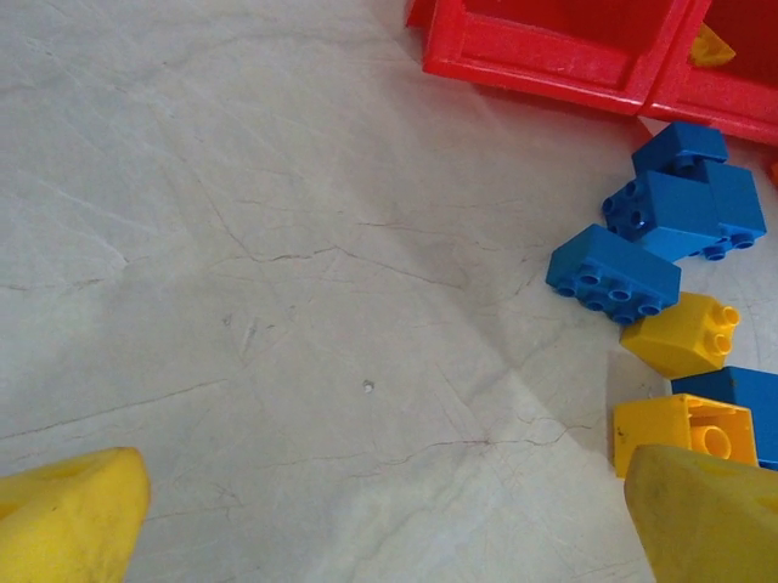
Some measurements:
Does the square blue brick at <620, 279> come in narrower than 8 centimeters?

Yes.

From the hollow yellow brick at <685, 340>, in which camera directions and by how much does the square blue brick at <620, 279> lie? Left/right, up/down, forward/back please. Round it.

Left by 3 centimeters, up by 3 centimeters, back by 0 centimeters.

